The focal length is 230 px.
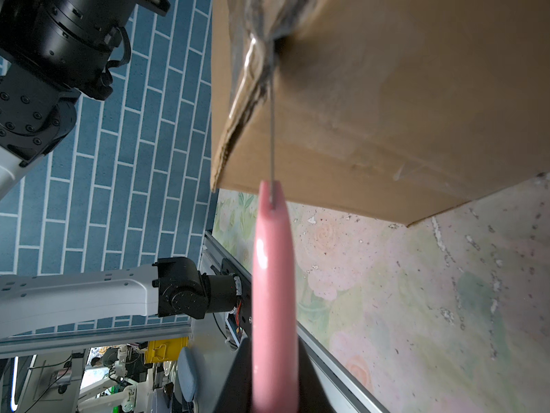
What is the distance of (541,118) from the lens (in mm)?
92

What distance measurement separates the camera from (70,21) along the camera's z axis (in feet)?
0.667

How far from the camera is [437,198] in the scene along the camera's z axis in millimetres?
153

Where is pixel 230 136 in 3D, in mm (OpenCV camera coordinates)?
(-15, -22, 81)

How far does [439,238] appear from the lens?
17.7 cm

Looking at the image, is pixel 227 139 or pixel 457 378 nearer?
pixel 227 139

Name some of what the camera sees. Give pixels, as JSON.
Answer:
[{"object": "pink knife", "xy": [274, 286]}]

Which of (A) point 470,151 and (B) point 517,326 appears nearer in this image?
(A) point 470,151

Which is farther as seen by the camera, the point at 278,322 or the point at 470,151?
the point at 470,151

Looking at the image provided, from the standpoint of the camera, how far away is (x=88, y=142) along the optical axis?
0.545 m

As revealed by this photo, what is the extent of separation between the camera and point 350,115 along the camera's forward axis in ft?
0.251

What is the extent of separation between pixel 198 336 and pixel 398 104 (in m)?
0.697

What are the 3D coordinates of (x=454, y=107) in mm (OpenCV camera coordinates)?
(59, -30, 79)

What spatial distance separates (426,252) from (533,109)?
4.73 inches

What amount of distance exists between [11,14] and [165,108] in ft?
1.427

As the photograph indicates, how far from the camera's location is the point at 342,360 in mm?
231

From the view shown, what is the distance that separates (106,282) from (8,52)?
0.241 meters

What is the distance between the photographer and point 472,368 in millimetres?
149
